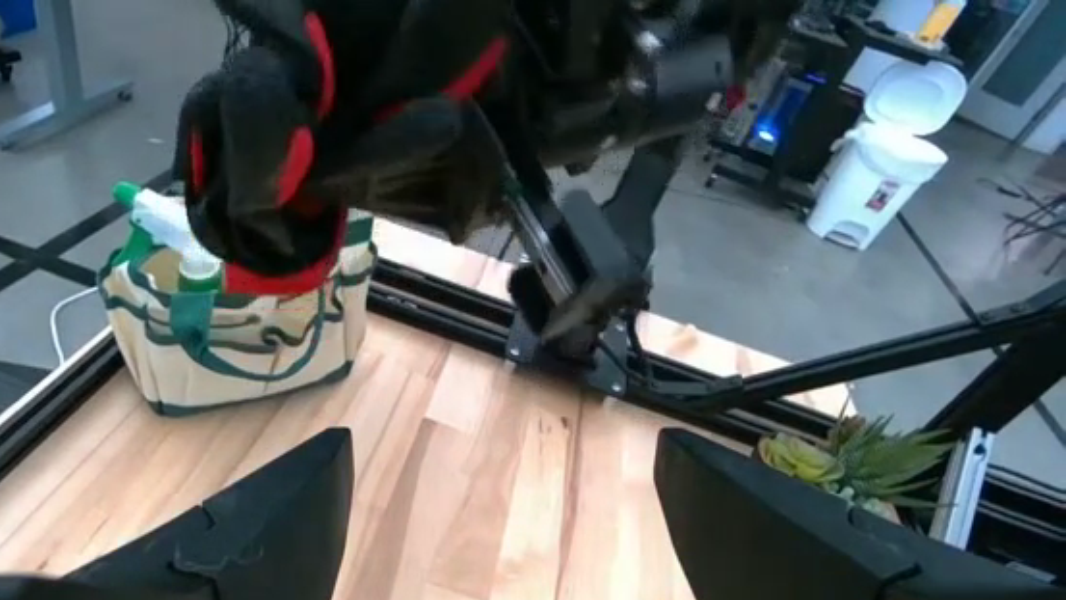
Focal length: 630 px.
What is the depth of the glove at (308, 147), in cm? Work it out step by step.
True span ≈ 10.6 cm
Opposite edges: (178, 147), (498, 147)
Apparent span = 498 − 178 = 320 px
Distance from the camera = focal length × true span / apparent span = 630 × 10.6 / 320 = 20.9 cm
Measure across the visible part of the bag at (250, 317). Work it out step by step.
True span ≈ 19.1 cm
Opposite edges: (110, 324), (364, 313)
Apparent span = √((364 − 110)² + (324 − 313)²) = 254 px
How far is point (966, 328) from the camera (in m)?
0.521
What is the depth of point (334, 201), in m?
0.221
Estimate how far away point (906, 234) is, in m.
3.929
